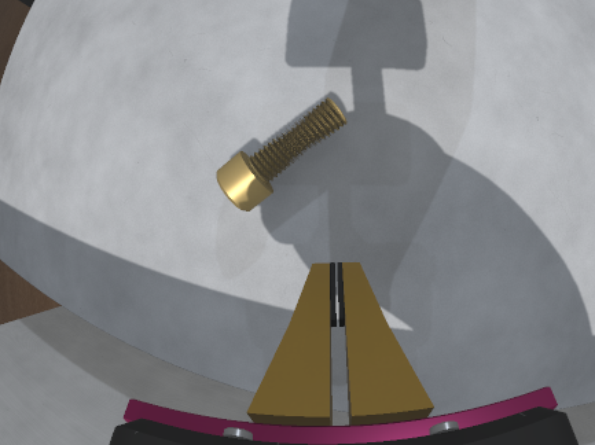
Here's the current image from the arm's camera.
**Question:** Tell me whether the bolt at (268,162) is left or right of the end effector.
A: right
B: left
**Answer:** B

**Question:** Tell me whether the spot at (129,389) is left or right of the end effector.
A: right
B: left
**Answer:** B

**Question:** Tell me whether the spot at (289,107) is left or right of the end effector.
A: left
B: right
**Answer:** A

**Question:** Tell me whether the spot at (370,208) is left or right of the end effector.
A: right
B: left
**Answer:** A

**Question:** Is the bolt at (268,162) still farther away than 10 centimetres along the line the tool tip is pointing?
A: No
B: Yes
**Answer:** A

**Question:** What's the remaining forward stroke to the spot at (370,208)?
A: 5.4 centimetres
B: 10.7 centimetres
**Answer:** A

